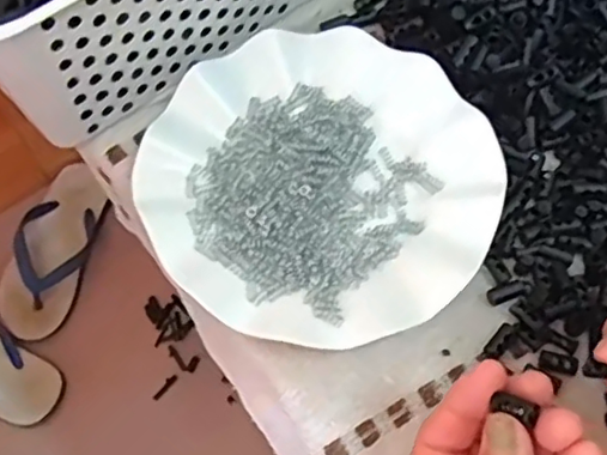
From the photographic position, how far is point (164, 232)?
0.354 meters

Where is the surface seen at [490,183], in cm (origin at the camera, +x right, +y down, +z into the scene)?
(9.9, -2.3, 36.9)

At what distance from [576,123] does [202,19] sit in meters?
0.217

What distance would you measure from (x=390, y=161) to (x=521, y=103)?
3.37 inches

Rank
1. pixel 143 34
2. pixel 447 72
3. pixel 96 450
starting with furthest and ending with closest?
pixel 96 450
pixel 447 72
pixel 143 34

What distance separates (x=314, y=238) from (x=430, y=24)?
0.150m

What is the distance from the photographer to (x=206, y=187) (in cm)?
37.5

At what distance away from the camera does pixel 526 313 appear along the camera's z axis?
35.5 cm

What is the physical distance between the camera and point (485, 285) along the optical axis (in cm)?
36.5

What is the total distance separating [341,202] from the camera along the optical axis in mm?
377

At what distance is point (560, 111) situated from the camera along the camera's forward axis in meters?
0.396

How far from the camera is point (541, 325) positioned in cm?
35.0

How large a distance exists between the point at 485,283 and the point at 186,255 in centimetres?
15.6

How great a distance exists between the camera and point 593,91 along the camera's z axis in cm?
40.1

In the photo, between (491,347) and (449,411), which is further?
(491,347)

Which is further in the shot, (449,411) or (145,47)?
(145,47)

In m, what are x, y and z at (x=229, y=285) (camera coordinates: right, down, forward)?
(-0.037, 0.029, 0.348)

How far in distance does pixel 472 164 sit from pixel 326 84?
0.097 meters

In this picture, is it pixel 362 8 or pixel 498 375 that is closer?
pixel 498 375

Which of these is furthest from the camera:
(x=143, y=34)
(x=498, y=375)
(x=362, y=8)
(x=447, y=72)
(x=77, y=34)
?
(x=362, y=8)

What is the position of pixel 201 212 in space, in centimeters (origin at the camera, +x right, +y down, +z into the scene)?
(-5.3, -0.8, 36.6)

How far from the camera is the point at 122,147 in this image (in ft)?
1.307

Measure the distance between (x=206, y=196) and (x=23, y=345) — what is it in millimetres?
565
